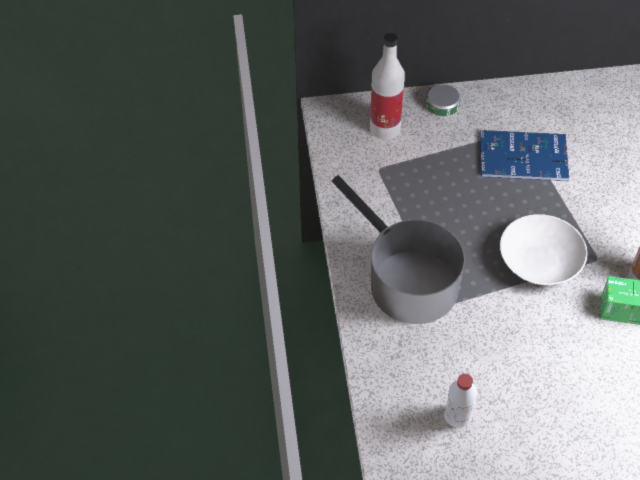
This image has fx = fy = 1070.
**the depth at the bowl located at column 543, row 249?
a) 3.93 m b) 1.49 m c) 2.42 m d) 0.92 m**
c

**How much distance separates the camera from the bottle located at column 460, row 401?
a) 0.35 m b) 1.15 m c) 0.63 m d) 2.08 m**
d

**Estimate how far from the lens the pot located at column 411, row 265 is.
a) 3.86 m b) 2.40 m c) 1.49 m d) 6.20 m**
b

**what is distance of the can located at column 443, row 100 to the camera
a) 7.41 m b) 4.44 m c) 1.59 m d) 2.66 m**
d

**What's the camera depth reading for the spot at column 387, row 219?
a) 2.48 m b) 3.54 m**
a

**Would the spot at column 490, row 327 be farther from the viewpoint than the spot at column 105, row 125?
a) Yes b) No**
b

